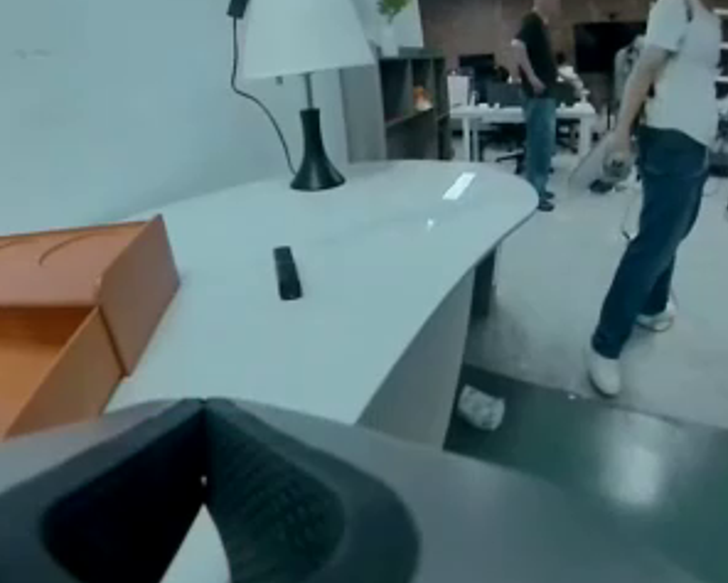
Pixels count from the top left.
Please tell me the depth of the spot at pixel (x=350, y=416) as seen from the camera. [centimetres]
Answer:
The depth is 23 centimetres.
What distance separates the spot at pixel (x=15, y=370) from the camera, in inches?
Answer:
Close to 8 inches.
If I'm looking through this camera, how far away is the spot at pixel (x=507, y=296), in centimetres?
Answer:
I'd estimate 216 centimetres.
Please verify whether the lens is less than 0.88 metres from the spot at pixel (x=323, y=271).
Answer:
Yes
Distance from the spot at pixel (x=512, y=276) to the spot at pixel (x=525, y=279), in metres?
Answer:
I get 0.07 metres.
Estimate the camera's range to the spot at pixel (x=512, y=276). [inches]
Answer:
Approximately 92 inches.
